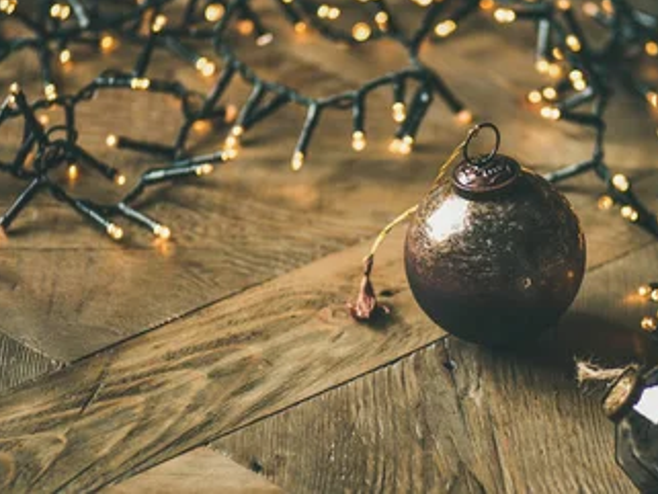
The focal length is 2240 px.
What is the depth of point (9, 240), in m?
1.121
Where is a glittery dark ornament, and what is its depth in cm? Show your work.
Pixel: (495, 251)
Edge pixels: (476, 128), (509, 343)
Apparent span = sqrt((509 - 476)**2 + (343 - 128)**2) = 218 px
Real span ~ 9.6 cm
Depth = focal length * real span / apparent span = 2240 * 9.6 / 218 = 98.6 cm
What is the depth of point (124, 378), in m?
1.023
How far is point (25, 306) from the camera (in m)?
1.070
